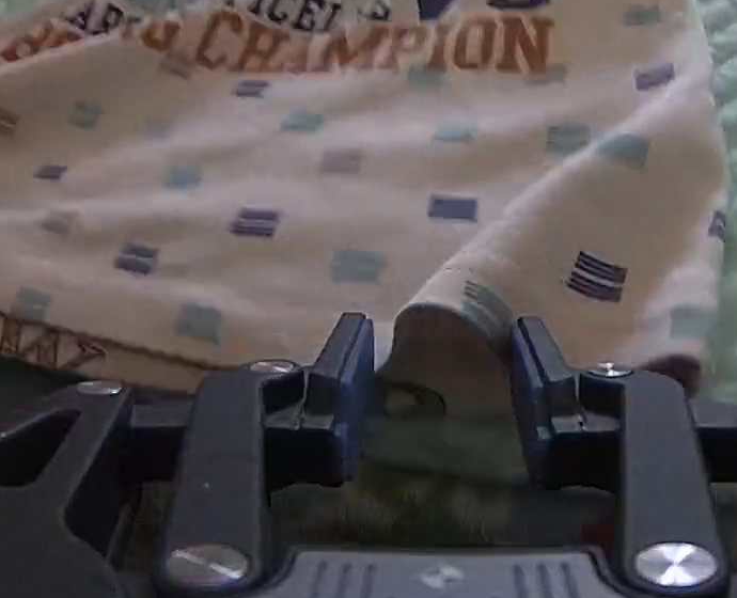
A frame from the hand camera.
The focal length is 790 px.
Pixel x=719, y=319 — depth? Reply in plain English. Depth: 17.5 centimeters.
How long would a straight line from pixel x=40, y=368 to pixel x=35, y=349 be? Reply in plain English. Straight line: 0.5 centimeters.
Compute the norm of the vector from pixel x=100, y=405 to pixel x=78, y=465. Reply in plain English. My estimate is 1.3 centimeters.
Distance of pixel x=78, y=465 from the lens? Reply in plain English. I'd say 7.6 centimeters.
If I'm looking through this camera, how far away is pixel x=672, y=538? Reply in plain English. Close to 6.3 centimeters.
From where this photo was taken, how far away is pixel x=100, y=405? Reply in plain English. Depth: 8.8 centimeters.
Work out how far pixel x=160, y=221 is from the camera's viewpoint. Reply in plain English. Roughly 21.3 centimeters from the viewpoint.
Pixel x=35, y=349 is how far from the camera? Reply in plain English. Approximately 20.0 centimeters.
